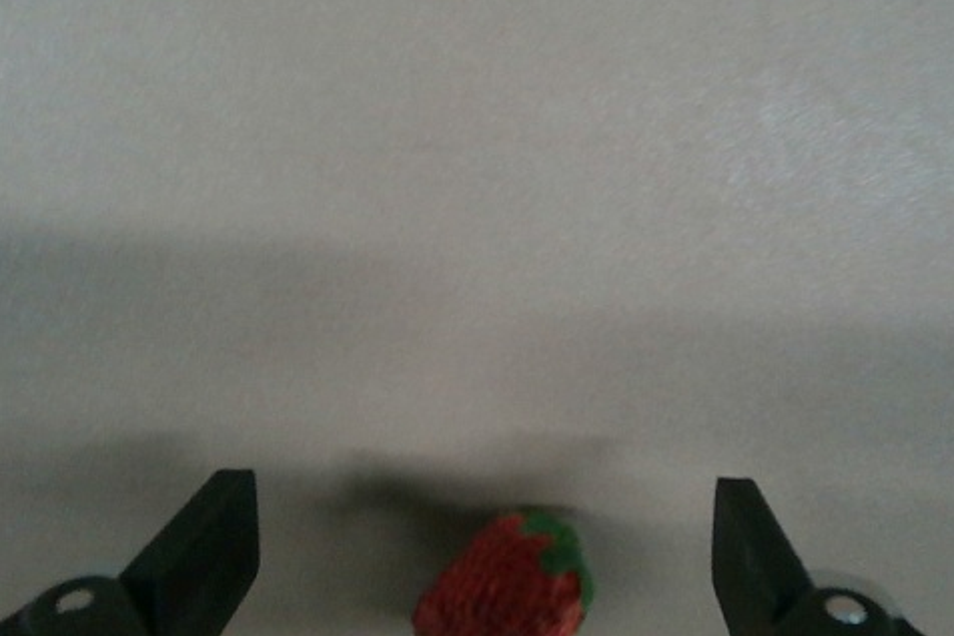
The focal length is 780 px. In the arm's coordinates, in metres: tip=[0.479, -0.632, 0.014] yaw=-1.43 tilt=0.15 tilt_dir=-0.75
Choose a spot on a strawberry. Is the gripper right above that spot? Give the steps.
Strawberry: pixel (510, 600)
Where the gripper would land: (482, 489)
Gap right in the picture ≈ 0.005 m
Gap up in the picture ≈ -0.016 m
Picture right, in the arm's axes = (cos(yaw), sin(yaw)) = (cos(-1.43), sin(-1.43)) = (0.140, -0.990)
Picture up, in the arm's axes = (-sin(yaw), cos(yaw)) = (0.990, 0.140)
Move = gap right × picture right + gap up × picture up = 0.005 × (0.140, -0.990) + (-0.016) × (0.990, 0.140) = (-0.015, -0.007) m
New position = tip + move = (0.479, -0.632) + (-0.015, -0.007) = (0.464, -0.639) m
Length of the move = √((-0.015)² + (-0.007)²) = 0.017 m
Lined up (within 0.02 m)? 0.017 < 0.02, so yes
